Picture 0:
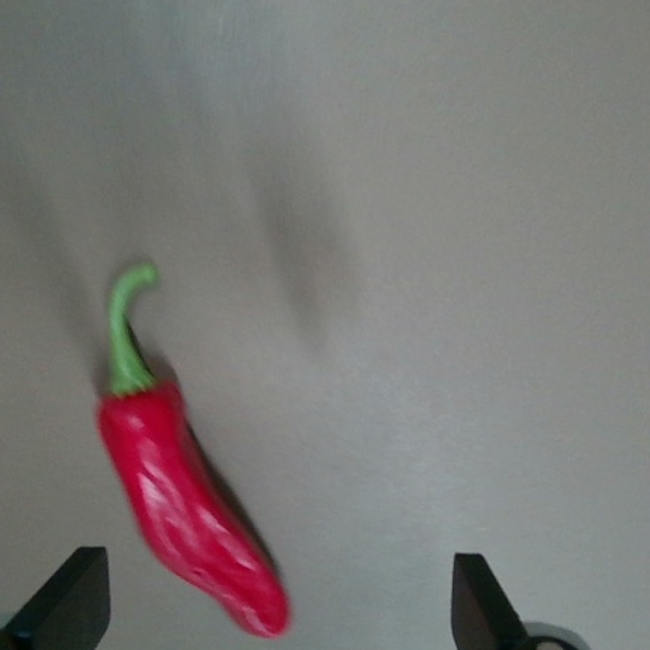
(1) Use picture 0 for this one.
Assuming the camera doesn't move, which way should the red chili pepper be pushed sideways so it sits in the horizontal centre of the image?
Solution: Right.
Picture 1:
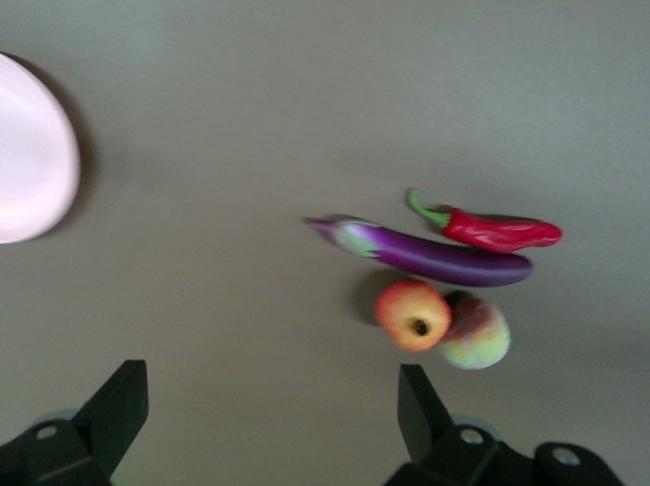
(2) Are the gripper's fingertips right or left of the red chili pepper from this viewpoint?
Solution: Left.
